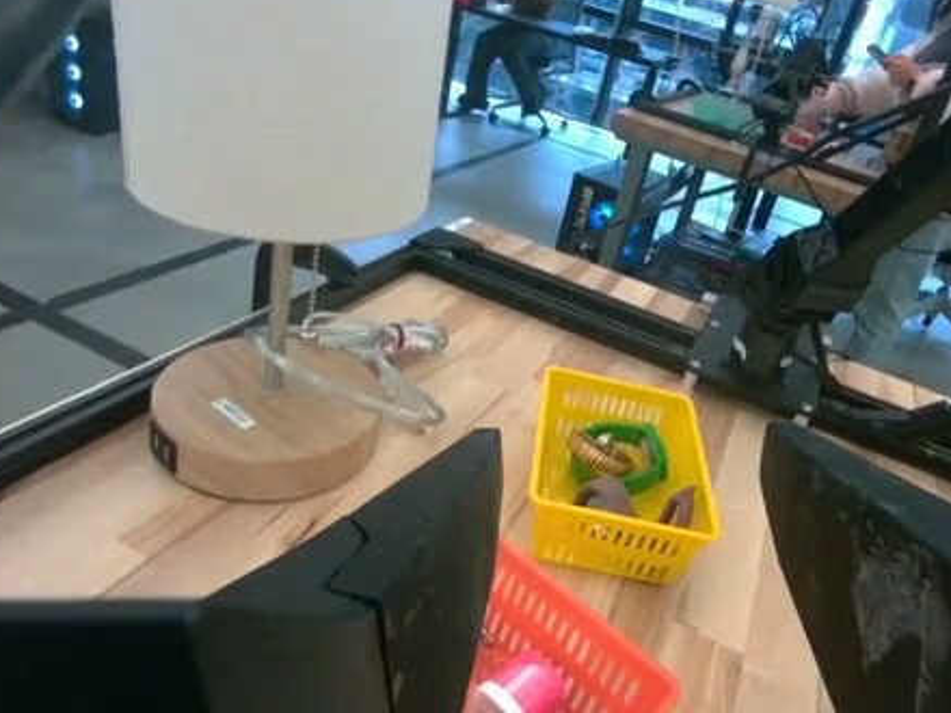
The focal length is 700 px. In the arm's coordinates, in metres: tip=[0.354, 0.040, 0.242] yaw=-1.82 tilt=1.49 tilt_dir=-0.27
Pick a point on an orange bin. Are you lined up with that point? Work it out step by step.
Orange bin: pixel (541, 619)
Spot straight below the gripper: below the image
Error right in the image ≈ 0.024 m
Error up in the image ≈ 0.161 m
Image right, in the arm's axes = (cos(yaw), sin(yaw)) = (cos(-1.82), sin(-1.82)) = (-0.247, -0.969)
Image up, in the arm's axes = (-sin(yaw), cos(yaw)) = (0.969, -0.247)
Move = error right * image right + error up * image up = 0.024 * (-0.247, -0.969) + 0.161 * (0.969, -0.247) = (0.150, -0.063) m
Target = tip + move = (0.354, 0.040) + (0.150, -0.063) = (0.504, -0.023) m
Distance to move = sqrt(0.150^2 + (-0.063)^2) = 0.163 m
Lined up (within 0.02 m)? 0.163 >= 0.02, so no
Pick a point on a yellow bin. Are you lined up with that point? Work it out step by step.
Yellow bin: pixel (588, 539)
Spot straight below the gripper: below the image
Error right in the image ≈ 0.051 m
Error up in the image ≈ 0.232 m
Image right, in the arm's axes = (cos(yaw), sin(yaw)) = (cos(-1.82), sin(-1.82)) = (-0.247, -0.969)
Image up, in the arm's axes = (-sin(yaw), cos(yaw)) = (0.969, -0.247)
Move = error right * image right + error up * image up = 0.051 * (-0.247, -0.969) + 0.232 * (0.969, -0.247) = (0.212, -0.107) m
Target = tip + move = (0.354, 0.040) + (0.212, -0.107) = (0.566, -0.067) m
Distance to move = sqrt(0.212^2 + (-0.107)^2) = 0.237 m
Lined up (within 0.02 m)? 0.237 >= 0.02, so no
